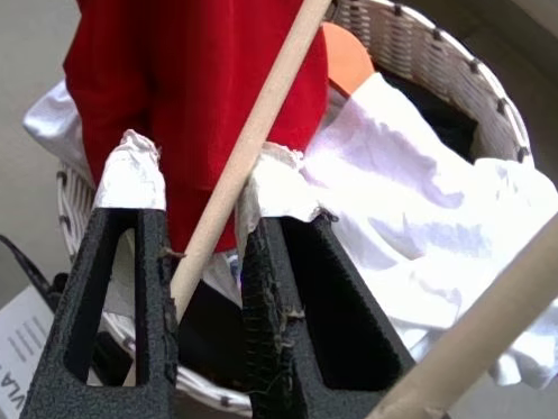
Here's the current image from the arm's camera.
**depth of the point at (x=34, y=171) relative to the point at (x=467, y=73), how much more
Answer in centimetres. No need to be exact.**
38 centimetres

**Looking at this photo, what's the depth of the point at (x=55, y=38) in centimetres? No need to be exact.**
106 centimetres

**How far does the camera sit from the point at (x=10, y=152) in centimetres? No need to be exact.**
100 centimetres

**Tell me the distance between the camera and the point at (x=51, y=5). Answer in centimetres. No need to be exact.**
108 centimetres

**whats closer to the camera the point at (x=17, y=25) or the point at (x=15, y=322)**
the point at (x=15, y=322)

